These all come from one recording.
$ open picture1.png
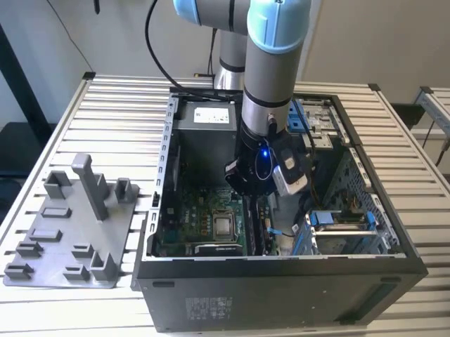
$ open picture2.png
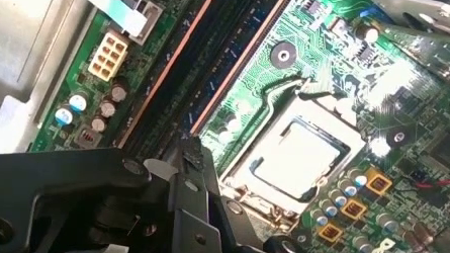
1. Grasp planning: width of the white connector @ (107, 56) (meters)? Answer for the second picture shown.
0.011m
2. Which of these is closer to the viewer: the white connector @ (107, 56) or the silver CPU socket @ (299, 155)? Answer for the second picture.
the white connector
